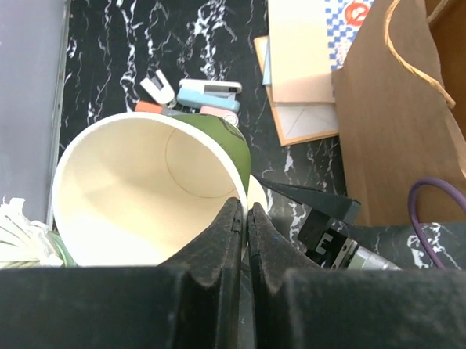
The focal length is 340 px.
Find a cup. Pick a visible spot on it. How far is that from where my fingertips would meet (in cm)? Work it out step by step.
Where the fingertips would meet: at (244, 204), depth ≈ 14.9 cm
Cup: at (153, 168), depth ≈ 18.7 cm
Ahead = object depth - fingertip depth = 18.7 - 14.9 = 3.8 cm
Right of the fingertips ≈ -5.1 cm
Down from the fingertips ≈ -1.5 cm
Straight-line distance = sqrt(ahead^2 + right^2 + down^2) = sqrt(3.8^2 + (-5.1)^2 + (-1.5)^2) = 6.5 cm
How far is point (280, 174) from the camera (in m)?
0.558
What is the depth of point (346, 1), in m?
0.612
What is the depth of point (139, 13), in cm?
62.8
